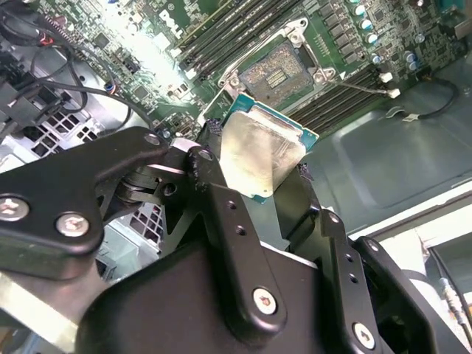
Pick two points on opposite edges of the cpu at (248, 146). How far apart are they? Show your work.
Actual size ~ 4.1 cm
Edges: (221, 131), (291, 170)
Size in pixels = sqrt((291 - 221)**2 + (170 - 131)**2) = 80 px
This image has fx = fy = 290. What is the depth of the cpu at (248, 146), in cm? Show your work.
Depth = focal length * actual size / size in pixels = 290 * 4.1 / 80 = 14.9 cm
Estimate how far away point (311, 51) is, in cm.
27.3
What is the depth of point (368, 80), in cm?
29.2
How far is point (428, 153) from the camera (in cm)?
23.5
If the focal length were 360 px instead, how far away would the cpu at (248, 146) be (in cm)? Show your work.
Depth = focal length * actual size / size in pixels = 360 * 4.1 / 80 = 18.4 cm
